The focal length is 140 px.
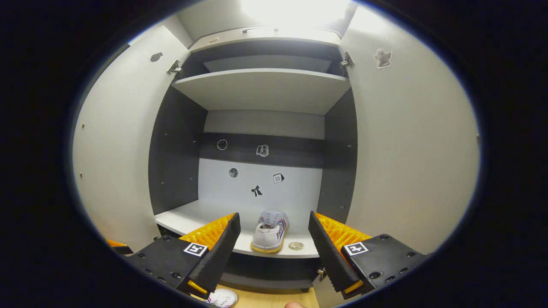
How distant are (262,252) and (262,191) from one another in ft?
0.908

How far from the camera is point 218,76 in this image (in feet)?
0.906

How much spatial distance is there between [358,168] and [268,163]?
0.326 m

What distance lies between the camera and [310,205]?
47.8cm

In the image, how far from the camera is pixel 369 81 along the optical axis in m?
0.157

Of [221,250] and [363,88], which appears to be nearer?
[221,250]

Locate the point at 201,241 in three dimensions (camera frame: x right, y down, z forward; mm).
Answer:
(-58, 75, 75)

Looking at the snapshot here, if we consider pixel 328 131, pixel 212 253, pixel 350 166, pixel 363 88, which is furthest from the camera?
pixel 328 131

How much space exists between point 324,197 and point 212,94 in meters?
0.544

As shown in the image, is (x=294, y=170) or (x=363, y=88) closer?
(x=363, y=88)

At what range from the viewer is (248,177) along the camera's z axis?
0.489m

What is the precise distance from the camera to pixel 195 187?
0.477 meters

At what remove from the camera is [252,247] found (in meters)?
0.232

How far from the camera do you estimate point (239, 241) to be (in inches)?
10.35

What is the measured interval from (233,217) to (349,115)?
333 millimetres

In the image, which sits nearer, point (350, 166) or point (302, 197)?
point (350, 166)

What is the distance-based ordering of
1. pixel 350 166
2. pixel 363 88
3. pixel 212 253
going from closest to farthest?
pixel 212 253, pixel 363 88, pixel 350 166

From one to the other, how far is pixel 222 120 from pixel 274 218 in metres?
0.446

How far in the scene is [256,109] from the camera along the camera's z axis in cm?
49.9

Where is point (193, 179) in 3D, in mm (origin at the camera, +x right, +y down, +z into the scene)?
(-325, 99, 467)

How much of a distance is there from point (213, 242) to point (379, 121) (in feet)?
0.834

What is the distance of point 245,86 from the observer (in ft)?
1.082

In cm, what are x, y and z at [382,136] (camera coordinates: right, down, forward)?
(15.2, -3.3, 14.7)
